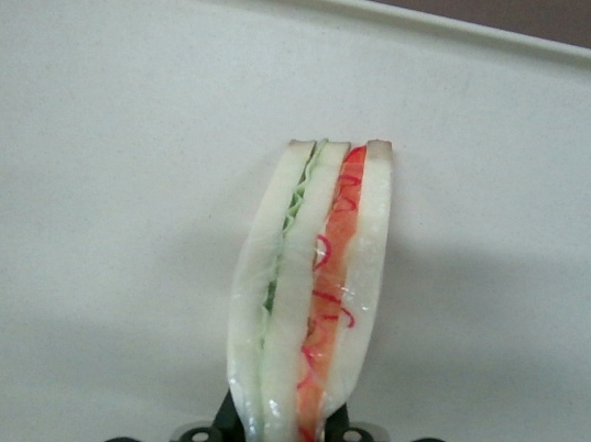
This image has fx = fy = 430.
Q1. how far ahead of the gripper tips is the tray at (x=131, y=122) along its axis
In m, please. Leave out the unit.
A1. 0.049

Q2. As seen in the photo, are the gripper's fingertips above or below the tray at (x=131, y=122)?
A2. below

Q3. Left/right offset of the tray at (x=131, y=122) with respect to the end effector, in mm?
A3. 74 to the left

